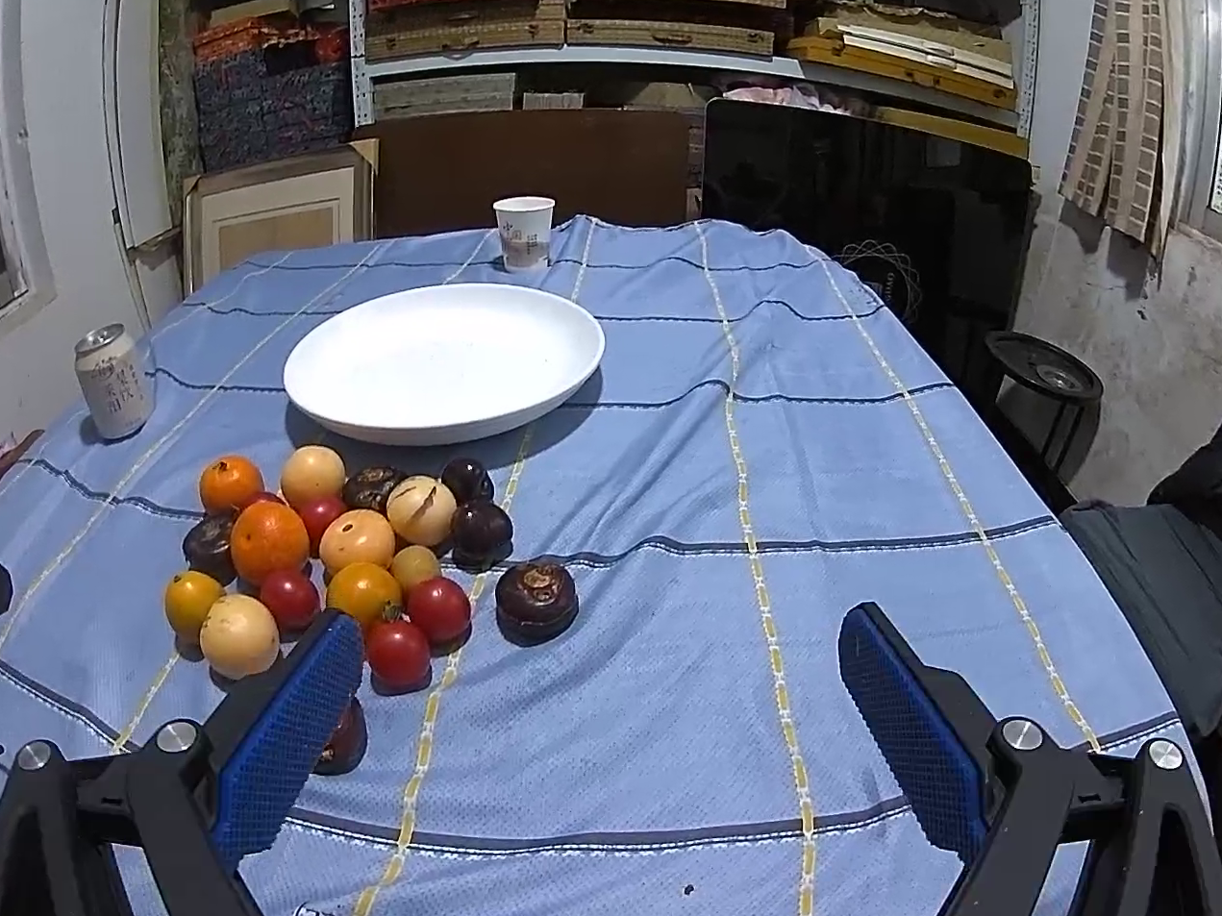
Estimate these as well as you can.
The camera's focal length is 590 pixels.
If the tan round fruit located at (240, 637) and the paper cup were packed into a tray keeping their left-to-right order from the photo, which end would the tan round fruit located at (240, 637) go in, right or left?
Left.
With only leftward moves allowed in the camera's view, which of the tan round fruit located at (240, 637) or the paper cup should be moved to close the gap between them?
The paper cup.
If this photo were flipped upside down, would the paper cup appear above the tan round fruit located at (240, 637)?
No.
